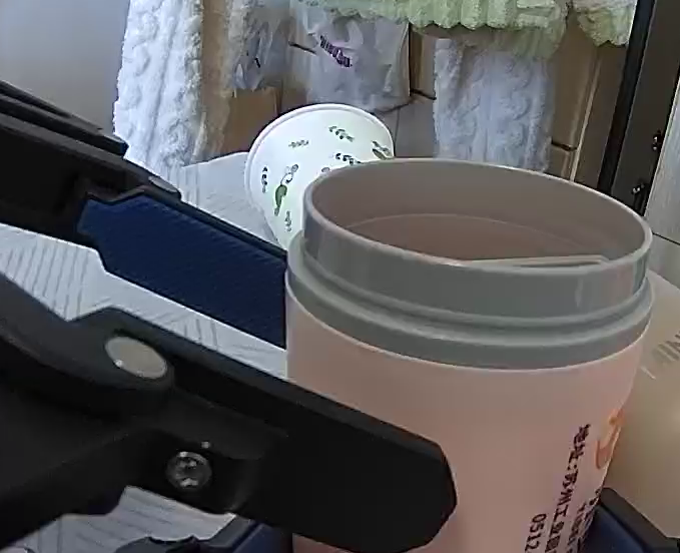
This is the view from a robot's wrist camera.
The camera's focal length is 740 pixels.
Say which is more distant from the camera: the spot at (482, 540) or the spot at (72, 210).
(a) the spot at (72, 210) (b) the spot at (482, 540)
a

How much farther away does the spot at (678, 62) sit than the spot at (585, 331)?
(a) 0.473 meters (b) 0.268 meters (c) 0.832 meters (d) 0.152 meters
c

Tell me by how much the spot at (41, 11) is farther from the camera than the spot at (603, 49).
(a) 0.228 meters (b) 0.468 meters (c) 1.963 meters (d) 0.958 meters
a

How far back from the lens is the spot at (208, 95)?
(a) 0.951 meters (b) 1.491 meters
a

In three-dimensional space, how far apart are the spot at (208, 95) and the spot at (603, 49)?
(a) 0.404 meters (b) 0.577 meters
b

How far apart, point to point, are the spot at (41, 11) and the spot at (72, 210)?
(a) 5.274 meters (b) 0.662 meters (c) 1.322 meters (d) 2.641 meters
c

